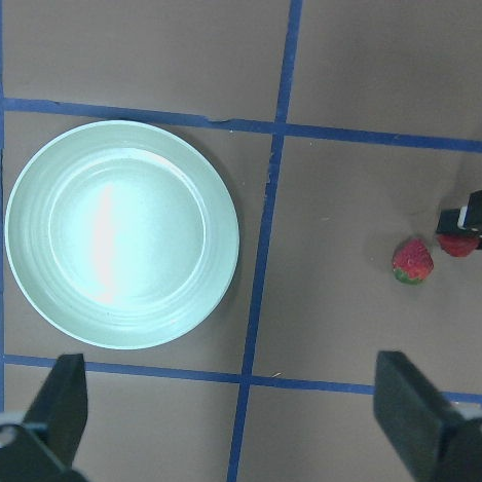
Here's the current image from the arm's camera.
How much does the wrist need to advance for the fingertips to be even with the plate @ [121, 231]? No need to be exact. 27 centimetres
Find the left/right offset of the plate @ [121, 231] relative to the tips of the gripper. No need to be exact. 8 centimetres left
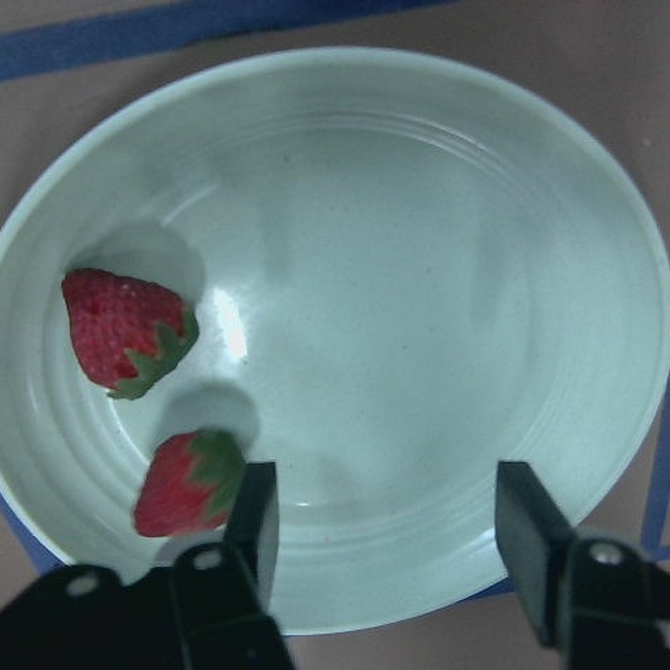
How much does the wrist need to advance for the fingertips to be even with the plate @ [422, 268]? No need to be exact. 4 centimetres
Find the left/right offset of the plate relative to the tips of the gripper. No need to be exact. 1 centimetre right
